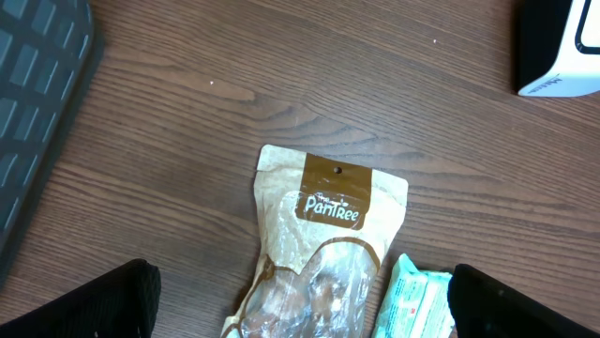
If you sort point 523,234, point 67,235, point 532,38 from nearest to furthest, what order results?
point 67,235
point 532,38
point 523,234

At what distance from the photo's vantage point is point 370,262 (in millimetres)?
292

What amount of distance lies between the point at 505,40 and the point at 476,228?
21.1cm

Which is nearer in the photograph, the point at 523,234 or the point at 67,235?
the point at 67,235

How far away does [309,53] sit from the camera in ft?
1.03

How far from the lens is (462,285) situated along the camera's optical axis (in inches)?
3.49

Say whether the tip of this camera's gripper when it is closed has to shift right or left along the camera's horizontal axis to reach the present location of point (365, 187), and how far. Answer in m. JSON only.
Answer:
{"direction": "right", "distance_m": 0.063}

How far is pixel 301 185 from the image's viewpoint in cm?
28.3

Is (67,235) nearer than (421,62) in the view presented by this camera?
Yes

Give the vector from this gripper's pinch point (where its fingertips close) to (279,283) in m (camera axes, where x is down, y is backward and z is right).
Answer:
(0.066, -0.173, -0.018)

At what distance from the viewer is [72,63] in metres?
0.24

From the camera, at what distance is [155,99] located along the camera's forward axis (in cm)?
29.5

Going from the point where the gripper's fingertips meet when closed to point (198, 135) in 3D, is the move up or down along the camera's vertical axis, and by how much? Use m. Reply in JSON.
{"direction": "up", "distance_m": 0.067}

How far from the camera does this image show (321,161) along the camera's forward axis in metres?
0.30

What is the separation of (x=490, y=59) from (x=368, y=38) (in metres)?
0.14

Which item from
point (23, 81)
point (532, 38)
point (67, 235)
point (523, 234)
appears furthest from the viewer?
point (523, 234)

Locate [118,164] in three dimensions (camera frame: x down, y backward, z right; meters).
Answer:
(-0.005, -0.290, -0.175)

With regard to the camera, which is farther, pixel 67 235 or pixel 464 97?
pixel 464 97

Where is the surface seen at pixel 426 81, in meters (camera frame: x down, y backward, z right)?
(-0.095, -0.325, 0.134)

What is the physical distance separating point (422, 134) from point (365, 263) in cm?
14.7

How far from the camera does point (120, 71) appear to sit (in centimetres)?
29.3

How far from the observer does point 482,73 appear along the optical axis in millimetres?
332

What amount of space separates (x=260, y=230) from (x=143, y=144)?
14.0 centimetres

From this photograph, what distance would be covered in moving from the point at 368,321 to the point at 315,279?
0.08m

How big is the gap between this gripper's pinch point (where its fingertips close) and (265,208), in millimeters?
186

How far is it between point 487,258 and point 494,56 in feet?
0.73

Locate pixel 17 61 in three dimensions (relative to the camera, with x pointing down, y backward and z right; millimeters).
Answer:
(-67, -187, -176)
